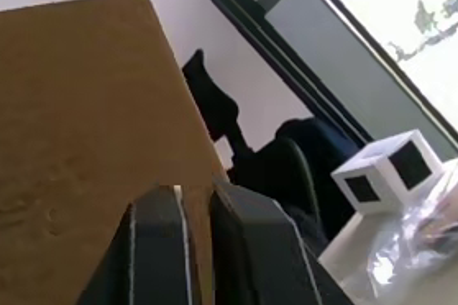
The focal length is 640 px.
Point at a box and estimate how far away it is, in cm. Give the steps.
Pixel: (380, 179)
Edges: (350, 203), (426, 142)
Span in the image = sqrt((426 - 350)^2 + (203 - 142)^2) = 97 px
Physical span ≈ 11.6 cm
Distance from the camera = focal length * physical span / span in the image = 640 * 11.6 / 97 = 76.5 cm
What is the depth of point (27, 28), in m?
0.14
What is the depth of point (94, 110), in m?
0.13
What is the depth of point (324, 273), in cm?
7.3
